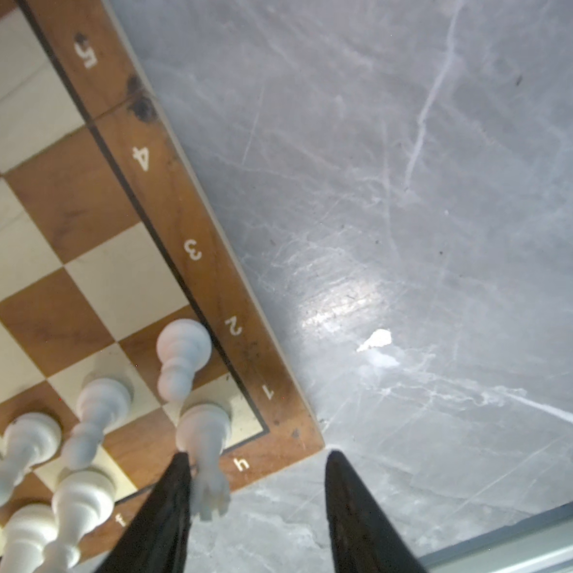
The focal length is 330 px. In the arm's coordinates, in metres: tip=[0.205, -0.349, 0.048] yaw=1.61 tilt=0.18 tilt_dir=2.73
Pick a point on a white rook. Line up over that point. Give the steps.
White rook: pixel (204, 437)
Where the gripper would land: (252, 424)
Offset right in the image ≈ -0.016 m
Offset up in the image ≈ 0.007 m (measured in the arm's xy plane; from this camera angle, the point appears below the landing spot)
Image right, in the arm's axes = (cos(yaw), sin(yaw)) = (cos(1.61), sin(1.61)) = (-0.039, 0.999)
Image up, in the arm's axes = (-sin(yaw), cos(yaw)) = (-0.999, -0.039)
Move = offset right · image right + offset up · image up = -0.016 · (-0.039, 0.999) + 0.007 · (-0.999, -0.039) = (-0.006, -0.016) m
Target = tip + move = (0.205, -0.349) + (-0.006, -0.016) = (0.199, -0.365) m
Length of the move = √((-0.006)² + (-0.016)²) = 0.017 m
Already lined up (within 0.02 m)? 0.017 < 0.02, so yes
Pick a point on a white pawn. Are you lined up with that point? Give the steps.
White pawn: pixel (181, 353)
Where the gripper would land: (252, 424)
Offset right in the image ≈ -0.021 m
Offset up in the image ≈ 0.033 m
Image right, in the arm's axes = (cos(yaw), sin(yaw)) = (cos(1.61), sin(1.61)) = (-0.039, 0.999)
Image up, in the arm's axes = (-sin(yaw), cos(yaw)) = (-0.999, -0.039)
Move = offset right · image right + offset up · image up = -0.021 · (-0.039, 0.999) + 0.033 · (-0.999, -0.039) = (-0.032, -0.022) m
Target = tip + move = (0.205, -0.349) + (-0.032, -0.022) = (0.173, -0.371) m
Length of the move = √((-0.032)² + (-0.022)²) = 0.039 m
Lined up (within 0.02 m)? 0.039 ≥ 0.02, so no
